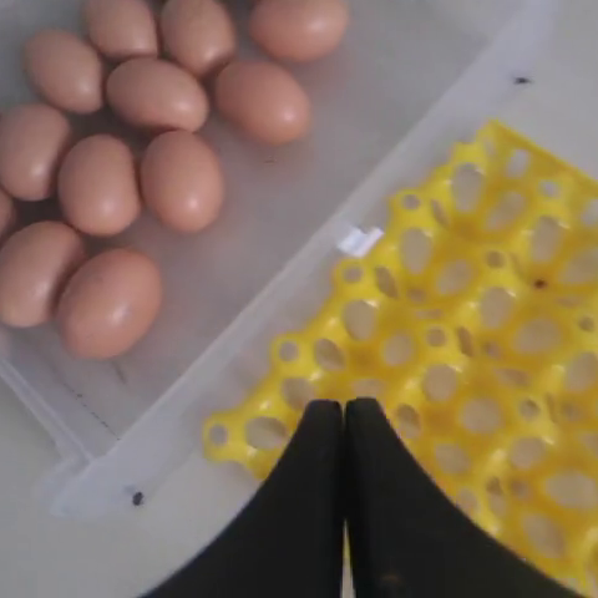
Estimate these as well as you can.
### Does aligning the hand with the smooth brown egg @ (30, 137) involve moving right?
Nope.

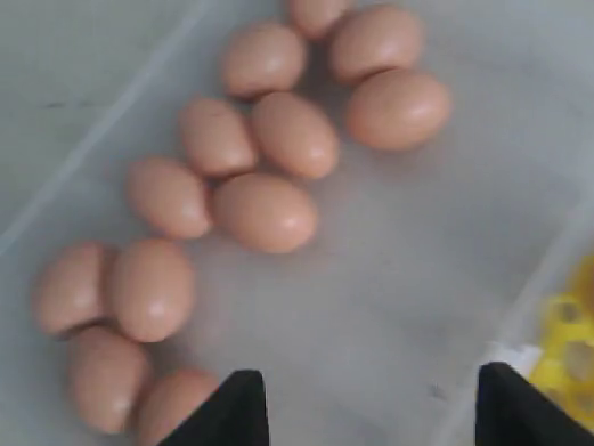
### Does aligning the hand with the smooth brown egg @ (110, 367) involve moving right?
Nope.

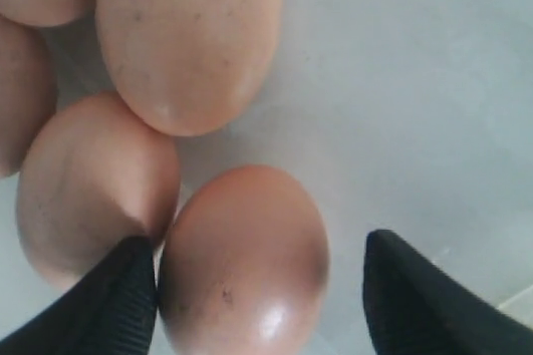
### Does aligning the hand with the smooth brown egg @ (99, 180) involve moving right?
Nope.

